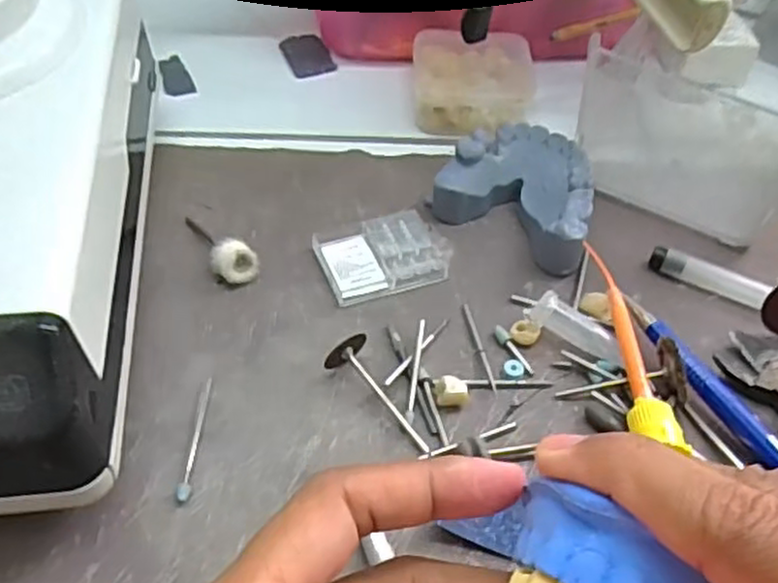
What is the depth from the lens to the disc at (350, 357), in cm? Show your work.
Opposite edges: (354, 334), (421, 452)
True size parallel to the image plane ~ 4.5 cm
Size in pixels = sqrt((421 - 354)**2 + (452 - 334)**2) = 136 px
Focal length ~ 730 px
Distance from the camera = focal length * true size / size in pixels = 730 * 4.5 / 136 = 24.2 cm
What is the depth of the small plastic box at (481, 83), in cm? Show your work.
Opposite edges: (412, 83), (536, 83)
True size parallel to the image plane ~ 5.8 cm
Size in pixels = 536 - 412 = 124 px
Distance from the camera = focal length * true size / size in pixels = 730 * 5.8 / 124 = 34.1 cm
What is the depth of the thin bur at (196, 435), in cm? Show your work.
Opposite edges: (211, 377), (180, 504)
True size parallel to the image plane ~ 4.2 cm
Size in pixels = sqrt((211 - 180)**2 + (504 - 377)**2) = 131 px
Distance from the camera = focal length * true size / size in pixels = 730 * 4.2 / 131 = 23.4 cm
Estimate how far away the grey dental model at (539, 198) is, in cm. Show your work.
Opposite edges: (435, 176), (583, 250)
True size parallel to the image plane ~ 6.7 cm
Size in pixels = sqrt((583 - 435)**2 + (250 - 176)**2) = 165 px
Distance from the camera = focal length * true size / size in pixels = 730 * 6.7 / 165 = 29.6 cm
